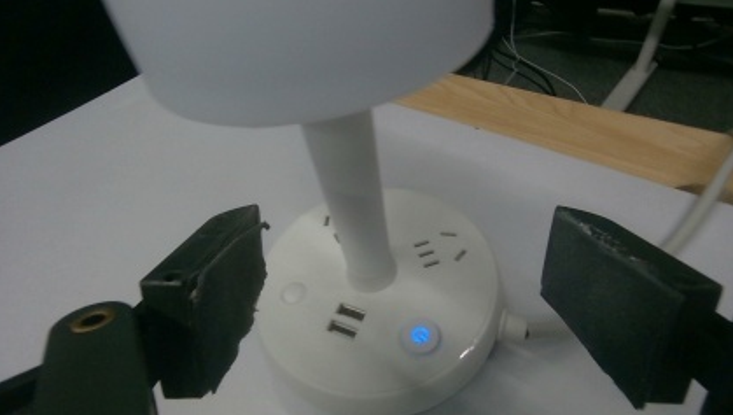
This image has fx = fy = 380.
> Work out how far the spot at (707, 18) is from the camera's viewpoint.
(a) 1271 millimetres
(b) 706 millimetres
a
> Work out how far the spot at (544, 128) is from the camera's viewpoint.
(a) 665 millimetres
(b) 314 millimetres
b
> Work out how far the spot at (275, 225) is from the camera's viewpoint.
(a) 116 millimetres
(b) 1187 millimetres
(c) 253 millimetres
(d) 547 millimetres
c
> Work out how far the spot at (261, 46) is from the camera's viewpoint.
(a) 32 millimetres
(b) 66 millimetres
b
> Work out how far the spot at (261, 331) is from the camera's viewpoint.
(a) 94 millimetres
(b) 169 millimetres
b
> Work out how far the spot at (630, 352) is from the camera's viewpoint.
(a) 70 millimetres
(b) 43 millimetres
a
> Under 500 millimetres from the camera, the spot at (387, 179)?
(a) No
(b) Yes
b
